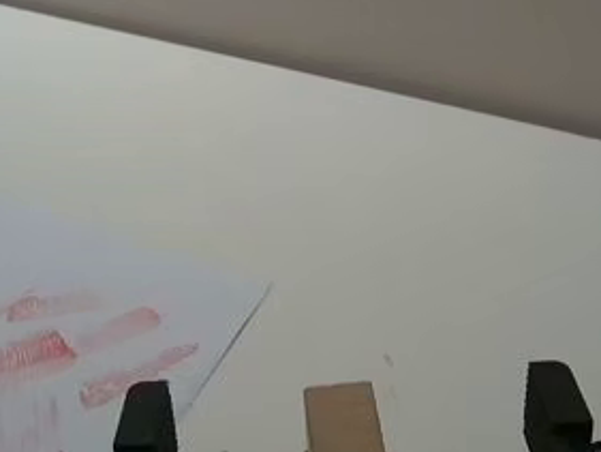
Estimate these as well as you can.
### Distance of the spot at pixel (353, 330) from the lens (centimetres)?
roughly 30.4 centimetres

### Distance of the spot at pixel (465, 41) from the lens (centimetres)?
roughly 39.3 centimetres

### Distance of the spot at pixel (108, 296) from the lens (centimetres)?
roughly 31.5 centimetres

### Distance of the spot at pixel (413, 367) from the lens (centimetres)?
roughly 29.1 centimetres

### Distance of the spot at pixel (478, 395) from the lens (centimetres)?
roughly 28.2 centimetres

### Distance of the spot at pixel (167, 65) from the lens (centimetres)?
roughly 44.5 centimetres

